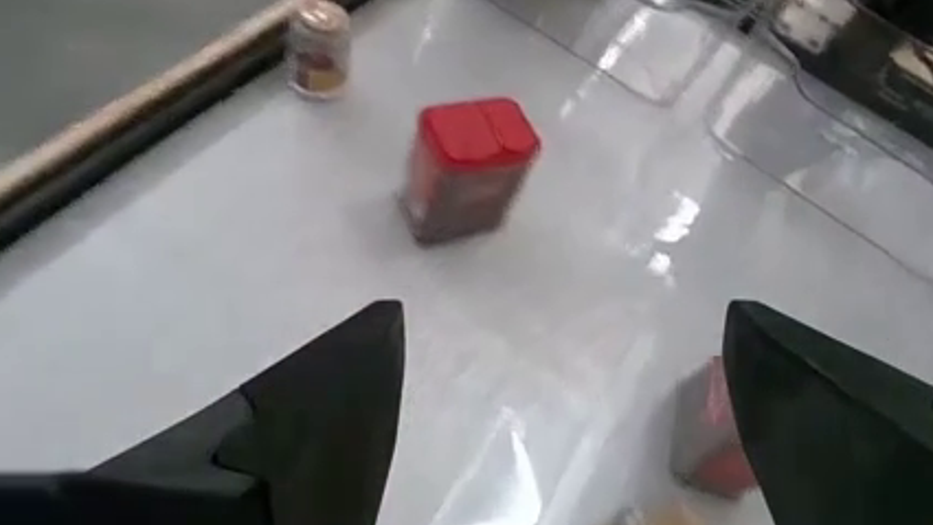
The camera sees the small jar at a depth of 46 centimeters.
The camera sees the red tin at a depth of 39 centimeters.
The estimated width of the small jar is 4 centimeters.
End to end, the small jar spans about 6 centimeters.
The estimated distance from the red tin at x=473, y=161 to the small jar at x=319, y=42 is 15 centimeters.
